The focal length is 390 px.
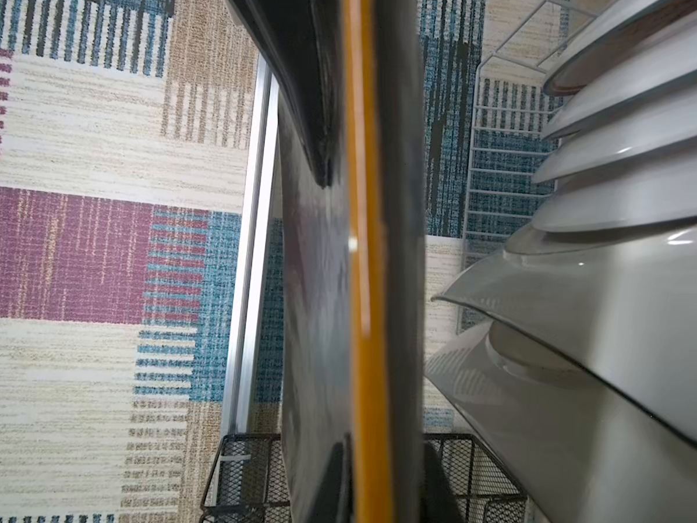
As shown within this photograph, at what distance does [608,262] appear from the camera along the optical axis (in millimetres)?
134

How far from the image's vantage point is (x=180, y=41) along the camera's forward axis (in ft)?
1.59

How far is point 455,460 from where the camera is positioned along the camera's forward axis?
1.617 ft

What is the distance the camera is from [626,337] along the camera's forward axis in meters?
0.10

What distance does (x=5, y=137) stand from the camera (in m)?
0.47

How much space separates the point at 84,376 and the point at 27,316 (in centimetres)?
8.6

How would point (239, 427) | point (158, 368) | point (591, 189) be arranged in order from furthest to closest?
point (158, 368) > point (239, 427) > point (591, 189)

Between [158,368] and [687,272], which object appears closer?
[687,272]

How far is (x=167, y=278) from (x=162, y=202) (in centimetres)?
8.4

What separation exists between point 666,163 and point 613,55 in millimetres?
57

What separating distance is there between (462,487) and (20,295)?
0.56 metres

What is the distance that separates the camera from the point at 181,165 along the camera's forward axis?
0.49 metres

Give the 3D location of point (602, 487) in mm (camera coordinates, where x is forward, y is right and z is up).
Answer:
(110, 75, -61)

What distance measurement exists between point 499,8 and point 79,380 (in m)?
0.69

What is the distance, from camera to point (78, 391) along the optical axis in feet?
1.59

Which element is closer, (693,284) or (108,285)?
(693,284)

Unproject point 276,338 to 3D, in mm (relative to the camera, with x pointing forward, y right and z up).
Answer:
(509, -88, -88)

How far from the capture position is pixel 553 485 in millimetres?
121

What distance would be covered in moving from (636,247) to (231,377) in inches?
16.29

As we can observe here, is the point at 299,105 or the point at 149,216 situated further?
the point at 149,216

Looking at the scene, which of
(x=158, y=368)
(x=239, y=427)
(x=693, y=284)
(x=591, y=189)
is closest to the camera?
(x=693, y=284)

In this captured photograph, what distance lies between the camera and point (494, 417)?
0.16 meters

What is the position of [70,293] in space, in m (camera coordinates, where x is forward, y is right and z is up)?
(0.480, -0.311, -0.032)
